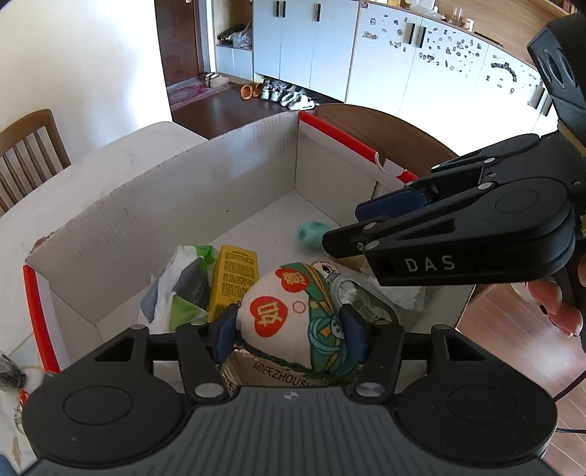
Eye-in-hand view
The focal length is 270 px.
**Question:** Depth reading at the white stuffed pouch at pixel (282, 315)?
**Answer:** Approximately 130 millimetres

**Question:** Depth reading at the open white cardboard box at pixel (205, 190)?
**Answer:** Approximately 231 millimetres

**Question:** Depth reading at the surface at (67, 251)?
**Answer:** Approximately 153 millimetres

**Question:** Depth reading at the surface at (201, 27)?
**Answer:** Approximately 2030 millimetres

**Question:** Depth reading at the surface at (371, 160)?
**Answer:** Approximately 214 millimetres

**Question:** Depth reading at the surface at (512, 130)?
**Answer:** Approximately 1039 millimetres

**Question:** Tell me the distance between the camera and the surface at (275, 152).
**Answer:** Approximately 262 millimetres

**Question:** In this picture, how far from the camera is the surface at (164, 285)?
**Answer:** Approximately 187 millimetres

